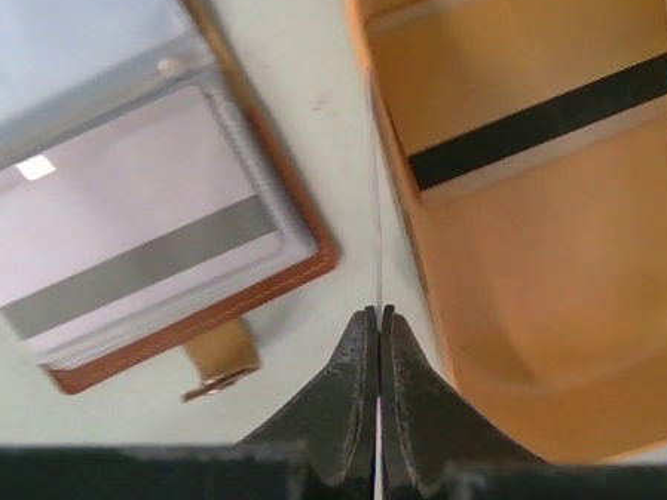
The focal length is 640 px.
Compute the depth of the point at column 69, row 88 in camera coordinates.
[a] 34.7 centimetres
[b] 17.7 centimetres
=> b
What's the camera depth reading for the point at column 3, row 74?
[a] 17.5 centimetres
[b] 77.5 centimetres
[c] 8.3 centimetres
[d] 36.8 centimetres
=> a
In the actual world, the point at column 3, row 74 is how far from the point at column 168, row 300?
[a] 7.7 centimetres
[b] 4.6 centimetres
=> a
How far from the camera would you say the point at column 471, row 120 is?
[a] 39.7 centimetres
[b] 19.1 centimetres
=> b
